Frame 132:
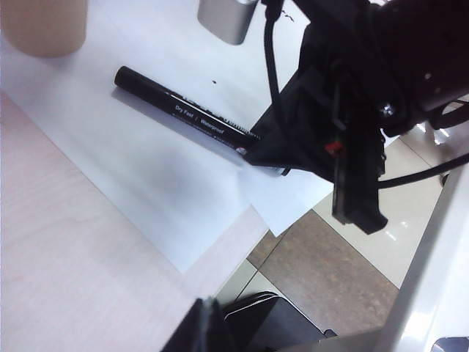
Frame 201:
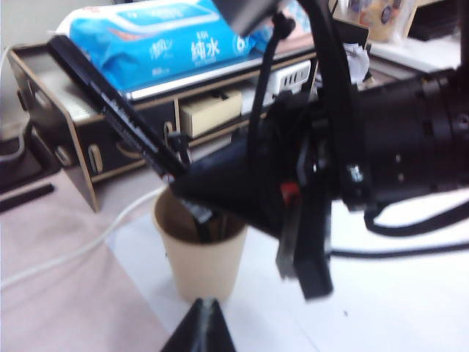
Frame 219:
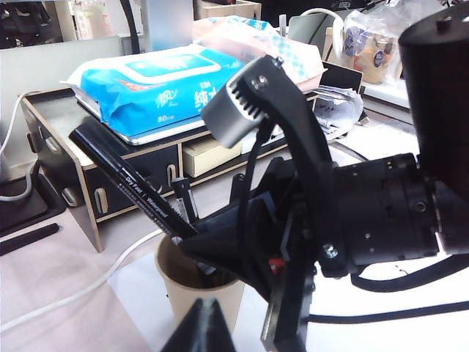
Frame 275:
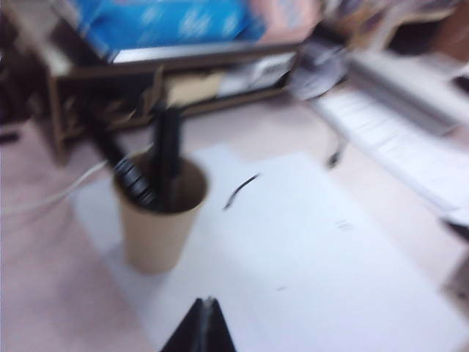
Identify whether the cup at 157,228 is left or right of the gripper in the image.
left
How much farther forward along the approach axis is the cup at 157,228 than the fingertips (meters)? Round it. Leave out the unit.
0.13
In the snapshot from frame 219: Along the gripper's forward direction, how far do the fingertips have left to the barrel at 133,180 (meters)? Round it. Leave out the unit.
0.13
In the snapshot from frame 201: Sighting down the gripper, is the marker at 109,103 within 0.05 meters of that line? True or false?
false
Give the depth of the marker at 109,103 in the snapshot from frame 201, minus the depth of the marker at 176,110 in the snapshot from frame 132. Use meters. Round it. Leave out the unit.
-0.04
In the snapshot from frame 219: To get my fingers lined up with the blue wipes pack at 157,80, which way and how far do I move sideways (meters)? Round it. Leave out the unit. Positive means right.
-0.08
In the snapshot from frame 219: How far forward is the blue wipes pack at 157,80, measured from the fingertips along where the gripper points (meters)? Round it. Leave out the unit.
0.30
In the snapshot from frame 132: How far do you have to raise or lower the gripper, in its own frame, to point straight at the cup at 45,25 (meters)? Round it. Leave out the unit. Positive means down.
-0.06
